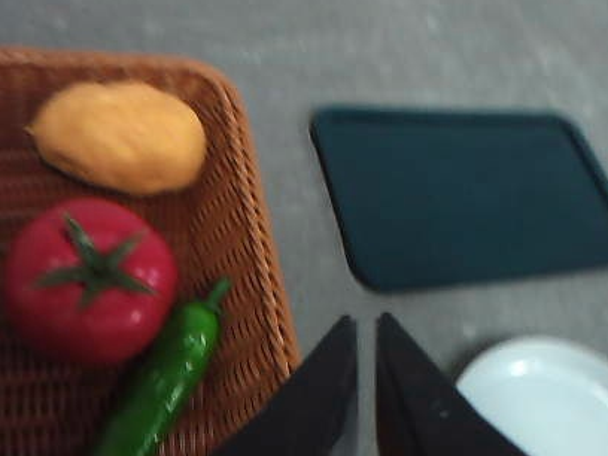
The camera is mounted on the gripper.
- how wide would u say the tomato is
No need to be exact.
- 3 inches.
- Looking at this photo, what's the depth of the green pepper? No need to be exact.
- 13 inches.
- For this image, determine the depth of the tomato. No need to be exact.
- 12 inches.
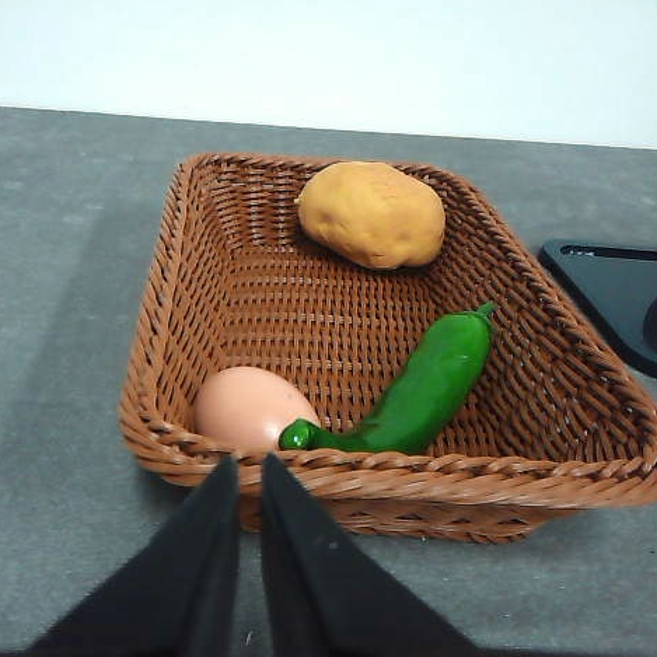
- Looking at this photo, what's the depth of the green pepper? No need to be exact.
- 11 inches.
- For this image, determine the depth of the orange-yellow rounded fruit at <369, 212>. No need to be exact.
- 15 inches.
